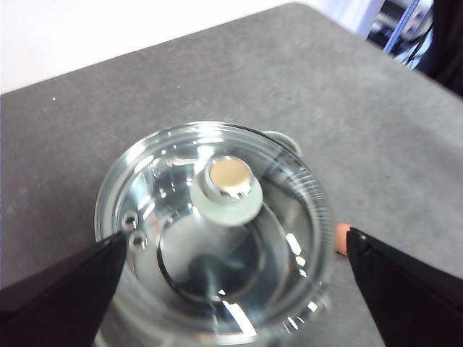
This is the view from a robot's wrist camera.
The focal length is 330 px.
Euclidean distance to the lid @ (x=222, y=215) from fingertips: 16.0 centimetres
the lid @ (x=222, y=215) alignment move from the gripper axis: left by 1.3 centimetres, down by 6.5 centimetres
